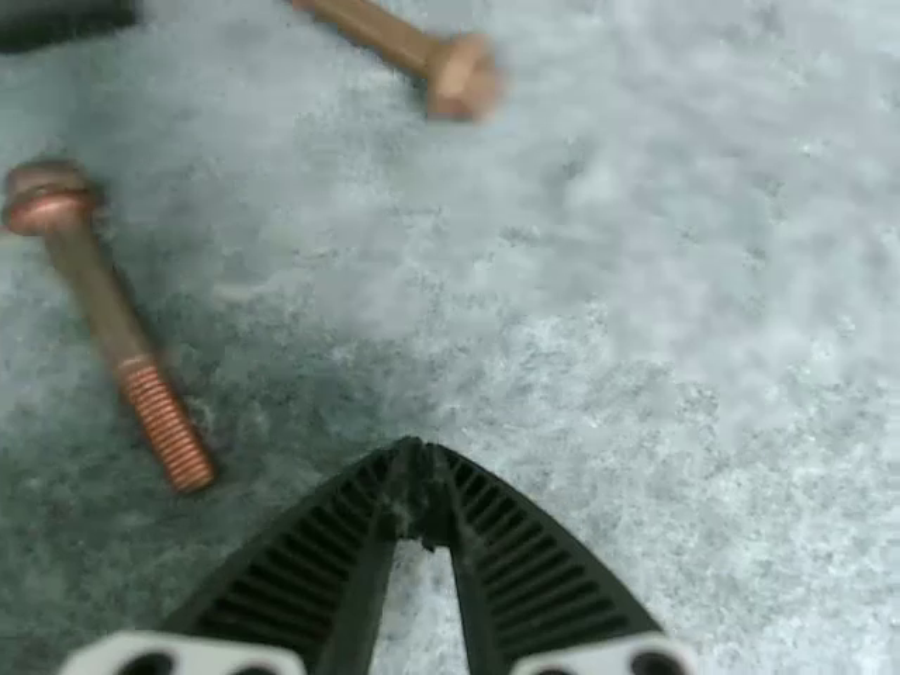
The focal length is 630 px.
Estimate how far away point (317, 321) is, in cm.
13.8
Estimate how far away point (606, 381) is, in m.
0.138
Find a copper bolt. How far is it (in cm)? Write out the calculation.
Pixel: (51, 197)
Endpoints: (23, 164), (199, 439)
Size in the image = sqrt((199 - 23)**2 + (439 - 164)**2) = 326 px
Actual size ~ 6.5 cm
Distance = focal length * actual size / size in the image = 630 * 6.5 / 326 = 12.6 cm
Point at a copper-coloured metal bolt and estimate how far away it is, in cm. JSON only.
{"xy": [457, 66], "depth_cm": 13.4}
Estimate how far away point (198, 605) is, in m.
0.080
